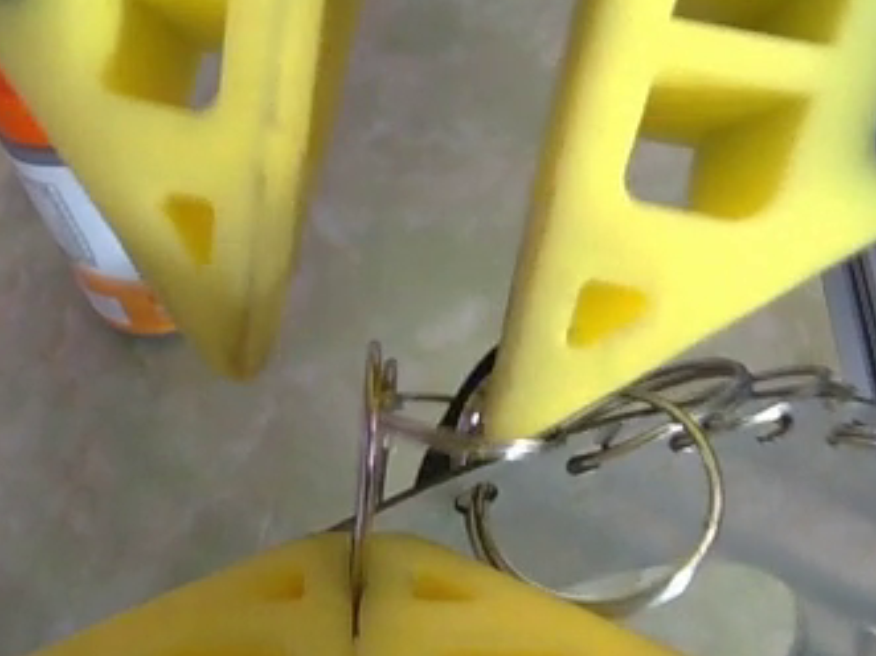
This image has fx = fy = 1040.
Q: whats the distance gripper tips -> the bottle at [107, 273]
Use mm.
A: 235 millimeters
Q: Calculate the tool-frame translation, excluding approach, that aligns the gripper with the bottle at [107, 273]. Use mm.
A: 78 millimeters to the left / 103 millimeters down
